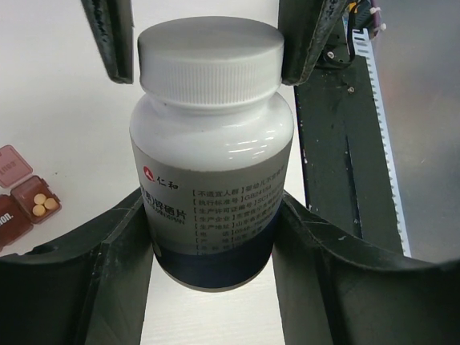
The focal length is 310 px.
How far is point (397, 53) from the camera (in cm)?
46.7
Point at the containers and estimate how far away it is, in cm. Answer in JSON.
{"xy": [6, 217], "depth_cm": 26.4}
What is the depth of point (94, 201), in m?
0.306
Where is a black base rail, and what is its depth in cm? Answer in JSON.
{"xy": [341, 144], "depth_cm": 39.4}
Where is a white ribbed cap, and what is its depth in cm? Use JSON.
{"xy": [211, 56], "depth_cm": 6.8}
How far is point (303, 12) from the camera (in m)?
0.073
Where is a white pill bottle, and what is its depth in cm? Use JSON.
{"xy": [211, 160], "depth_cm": 7.7}
